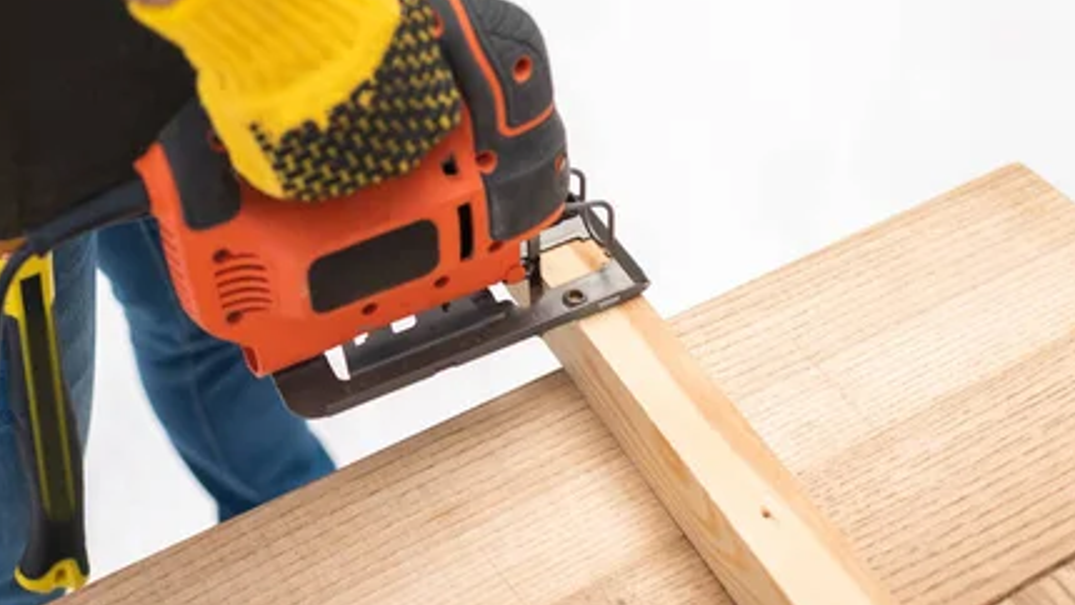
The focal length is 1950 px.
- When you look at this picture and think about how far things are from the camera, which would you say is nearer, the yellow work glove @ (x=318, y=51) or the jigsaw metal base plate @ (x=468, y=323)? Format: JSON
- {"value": "yellow work glove"}
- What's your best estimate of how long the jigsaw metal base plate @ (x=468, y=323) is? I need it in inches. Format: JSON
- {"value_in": 7.2}
